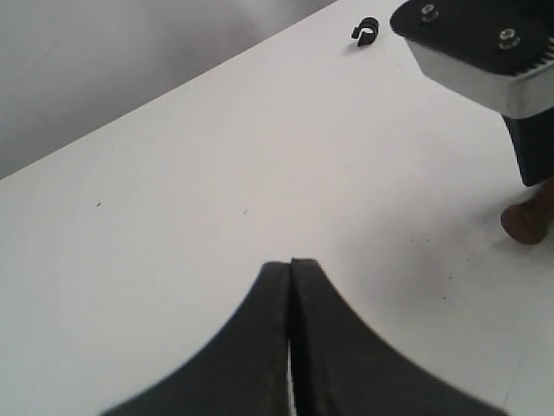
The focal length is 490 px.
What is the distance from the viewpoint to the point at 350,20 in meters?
0.558

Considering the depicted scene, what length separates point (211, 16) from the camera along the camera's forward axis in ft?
2.226

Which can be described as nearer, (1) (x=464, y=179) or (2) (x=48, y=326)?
(1) (x=464, y=179)

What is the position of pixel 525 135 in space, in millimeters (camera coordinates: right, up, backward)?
(102, 30, -202)

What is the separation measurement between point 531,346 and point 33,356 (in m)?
0.354

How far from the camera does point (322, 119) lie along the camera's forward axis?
45.0 cm

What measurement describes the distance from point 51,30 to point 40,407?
0.461m

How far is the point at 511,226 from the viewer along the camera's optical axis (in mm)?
276

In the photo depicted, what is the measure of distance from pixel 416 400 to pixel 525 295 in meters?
0.228

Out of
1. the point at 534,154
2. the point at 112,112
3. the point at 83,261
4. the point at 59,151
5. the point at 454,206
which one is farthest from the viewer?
the point at 112,112

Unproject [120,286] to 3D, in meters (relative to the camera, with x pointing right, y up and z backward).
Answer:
(-0.127, -0.064, -0.410)

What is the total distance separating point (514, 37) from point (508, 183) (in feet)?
0.584

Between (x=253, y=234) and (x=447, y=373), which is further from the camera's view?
(x=253, y=234)

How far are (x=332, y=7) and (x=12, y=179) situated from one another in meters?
0.449

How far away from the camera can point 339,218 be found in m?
0.354

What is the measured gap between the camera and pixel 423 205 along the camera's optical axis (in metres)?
0.329

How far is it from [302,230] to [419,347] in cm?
12.5

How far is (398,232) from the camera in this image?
0.323 m

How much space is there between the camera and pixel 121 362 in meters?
0.356

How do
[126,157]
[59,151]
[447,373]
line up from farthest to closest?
1. [59,151]
2. [126,157]
3. [447,373]

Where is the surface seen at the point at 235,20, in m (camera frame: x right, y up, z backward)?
(-0.059, 0.265, -0.692)

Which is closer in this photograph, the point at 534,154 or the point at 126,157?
the point at 534,154

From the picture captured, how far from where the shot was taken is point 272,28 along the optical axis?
71.5cm
